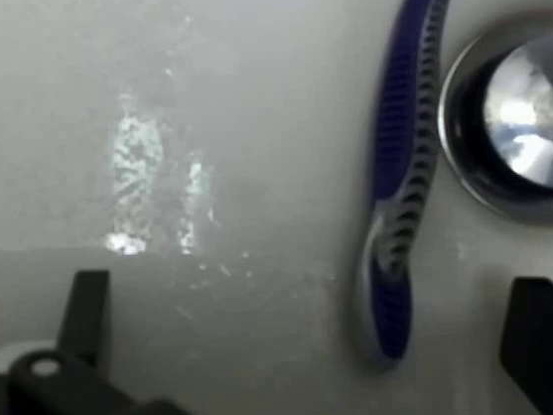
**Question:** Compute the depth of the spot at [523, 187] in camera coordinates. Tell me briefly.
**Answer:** Measured from the camera, the spot at [523, 187] is 169 millimetres away.

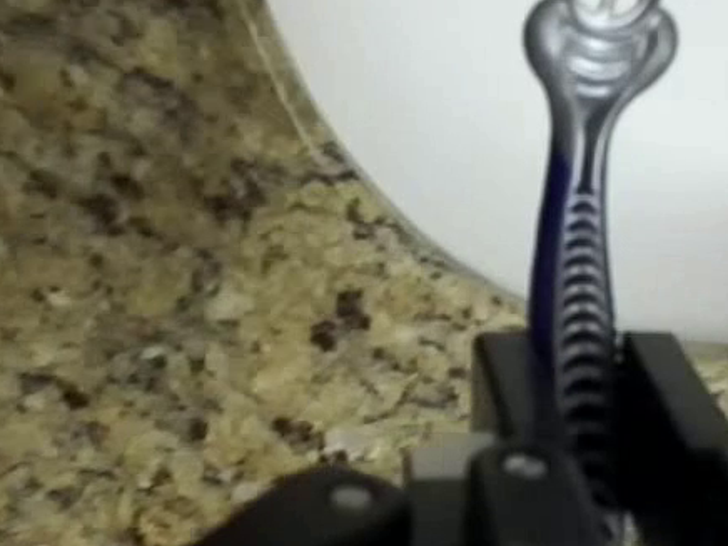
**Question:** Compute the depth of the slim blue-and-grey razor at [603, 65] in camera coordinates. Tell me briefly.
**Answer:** Measured from the camera, the slim blue-and-grey razor at [603, 65] is 166 millimetres away.

